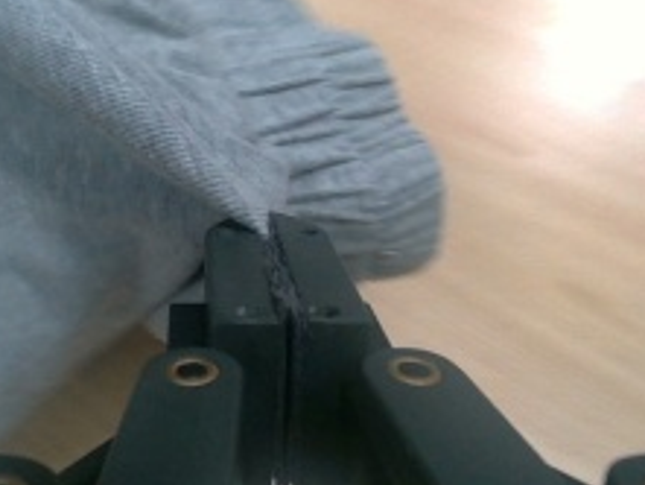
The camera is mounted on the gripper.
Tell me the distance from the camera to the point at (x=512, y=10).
approx. 353 millimetres

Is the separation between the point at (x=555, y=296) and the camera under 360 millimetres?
yes

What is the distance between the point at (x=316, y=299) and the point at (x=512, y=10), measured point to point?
approx. 315 millimetres

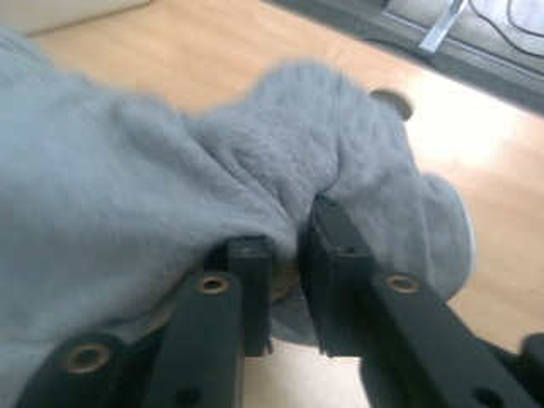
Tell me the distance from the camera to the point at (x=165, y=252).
approx. 103 millimetres

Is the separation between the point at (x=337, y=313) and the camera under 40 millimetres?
no

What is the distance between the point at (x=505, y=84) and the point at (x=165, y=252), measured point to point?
approx. 1753 millimetres

